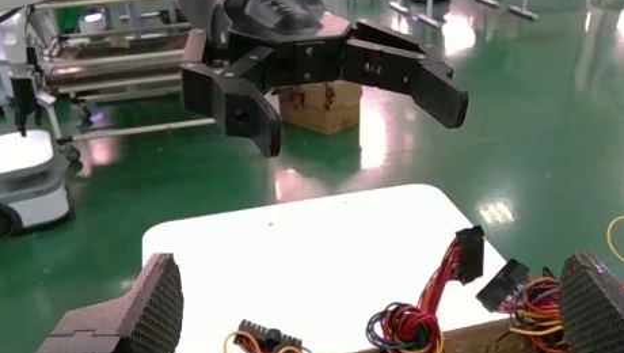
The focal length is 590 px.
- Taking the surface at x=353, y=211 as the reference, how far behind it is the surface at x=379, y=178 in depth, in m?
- About 1.63 m.
